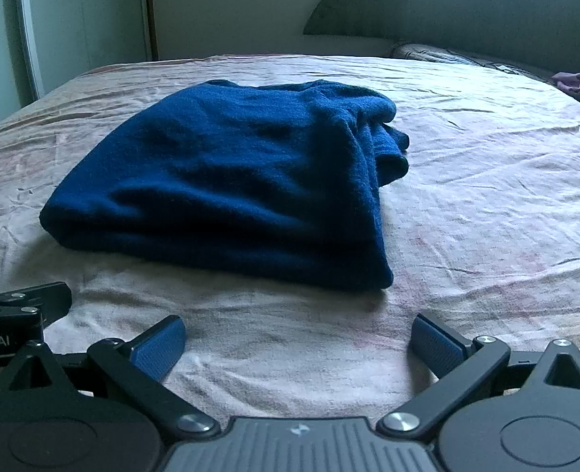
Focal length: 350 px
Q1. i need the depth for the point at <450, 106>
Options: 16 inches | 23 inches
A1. 16 inches

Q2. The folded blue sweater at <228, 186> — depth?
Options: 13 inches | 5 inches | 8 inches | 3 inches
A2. 8 inches

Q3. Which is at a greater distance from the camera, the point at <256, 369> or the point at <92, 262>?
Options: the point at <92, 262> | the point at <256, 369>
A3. the point at <92, 262>

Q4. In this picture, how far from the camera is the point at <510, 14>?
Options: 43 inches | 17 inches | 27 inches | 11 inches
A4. 43 inches

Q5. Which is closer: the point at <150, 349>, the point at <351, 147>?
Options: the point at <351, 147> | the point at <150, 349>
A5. the point at <150, 349>

